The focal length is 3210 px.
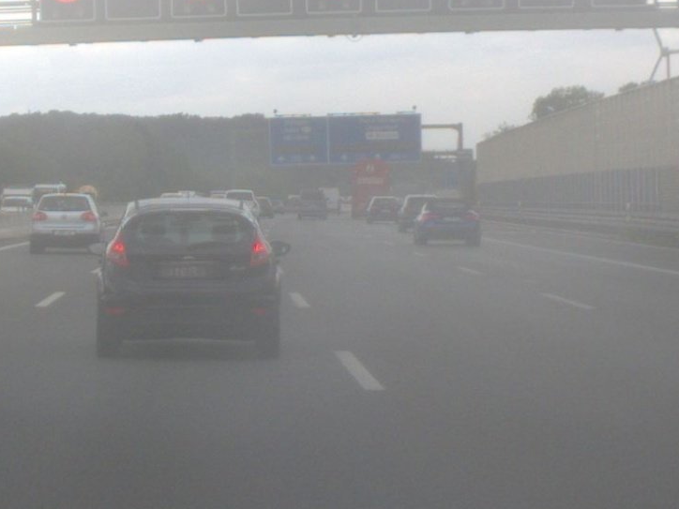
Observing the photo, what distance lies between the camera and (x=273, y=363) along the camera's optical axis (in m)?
28.0

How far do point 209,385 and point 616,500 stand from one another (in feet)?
31.0

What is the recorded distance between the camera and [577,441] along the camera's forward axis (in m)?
19.9

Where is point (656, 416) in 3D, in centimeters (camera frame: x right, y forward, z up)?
(214, 2181, -109)

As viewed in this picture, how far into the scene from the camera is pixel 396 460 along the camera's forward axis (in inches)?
728

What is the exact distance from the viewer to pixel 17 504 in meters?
15.5

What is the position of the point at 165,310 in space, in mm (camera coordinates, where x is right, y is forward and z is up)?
(-1470, 27068, -469)

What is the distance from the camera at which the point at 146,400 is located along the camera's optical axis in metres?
23.5

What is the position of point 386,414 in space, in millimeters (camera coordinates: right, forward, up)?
(326, 22408, -1107)

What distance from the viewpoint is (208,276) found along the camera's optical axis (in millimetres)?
27219

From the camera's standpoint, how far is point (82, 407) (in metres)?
22.6

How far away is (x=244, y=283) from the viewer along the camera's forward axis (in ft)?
88.8

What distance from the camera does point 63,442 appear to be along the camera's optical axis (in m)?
19.4

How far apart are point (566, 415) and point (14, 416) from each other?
148 inches

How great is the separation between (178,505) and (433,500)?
133cm

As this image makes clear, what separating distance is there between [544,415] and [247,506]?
671 centimetres

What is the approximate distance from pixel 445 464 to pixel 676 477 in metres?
1.42

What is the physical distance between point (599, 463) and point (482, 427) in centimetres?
250
